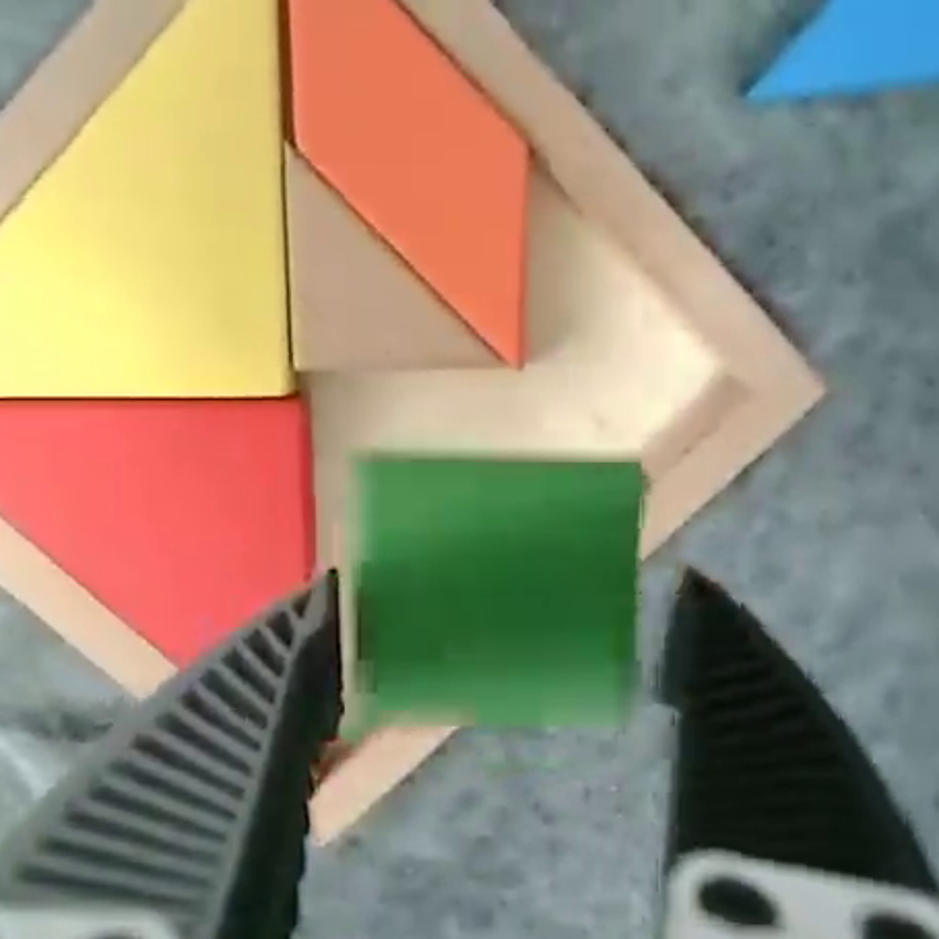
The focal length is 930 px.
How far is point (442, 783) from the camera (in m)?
0.18
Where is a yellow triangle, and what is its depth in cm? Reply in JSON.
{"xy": [128, 279], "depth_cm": 14.4}
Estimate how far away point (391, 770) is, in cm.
16.9
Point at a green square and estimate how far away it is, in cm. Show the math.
Location: (496, 566)
Edges: (493, 723), (500, 461)
Size in pixels = √((500 - 493)² + (723 - 461)²) = 262 px
True size ≈ 3.4 cm
Distance = focal length · true size / size in pixels = 930 · 3.4 / 262 = 12.1 cm
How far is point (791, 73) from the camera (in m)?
0.14
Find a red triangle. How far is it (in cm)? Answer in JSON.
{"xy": [170, 504], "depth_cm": 15.4}
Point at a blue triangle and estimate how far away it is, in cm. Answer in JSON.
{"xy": [863, 46], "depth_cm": 13.7}
